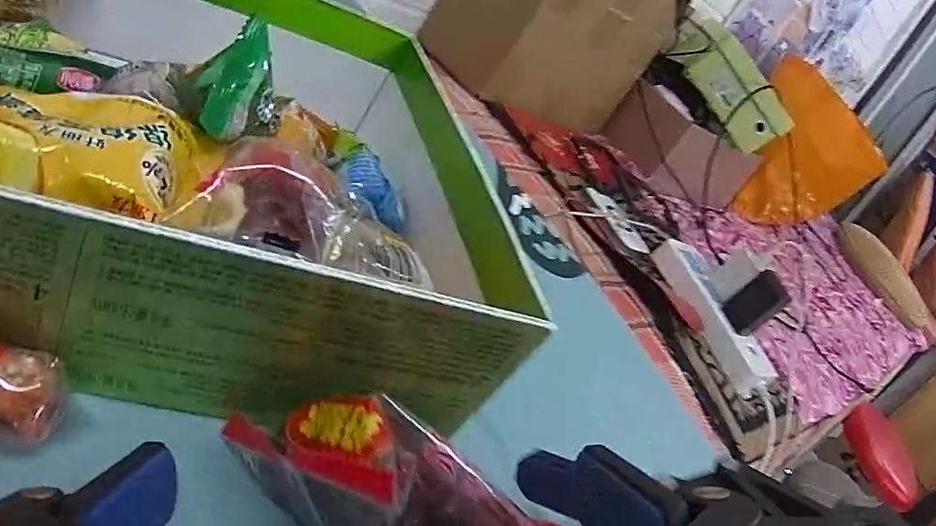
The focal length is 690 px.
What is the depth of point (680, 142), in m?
0.836
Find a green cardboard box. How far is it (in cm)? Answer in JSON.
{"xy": [102, 270], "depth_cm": 15.3}
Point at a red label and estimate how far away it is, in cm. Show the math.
Location: (357, 458)
Endpoints: (336, 399), (342, 486)
Apparent size = √((342 - 336)² + (486 - 399)²) = 87 px
Real size ≈ 2.2 cm
Depth = focal length × real size / apparent size = 690 × 2.2 / 87 = 17.4 cm
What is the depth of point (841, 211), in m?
2.101
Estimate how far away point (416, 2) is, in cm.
79.5
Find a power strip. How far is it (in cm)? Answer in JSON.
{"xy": [721, 325], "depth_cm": 61.9}
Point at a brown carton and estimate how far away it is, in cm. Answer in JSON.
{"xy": [545, 2], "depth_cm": 68.4}
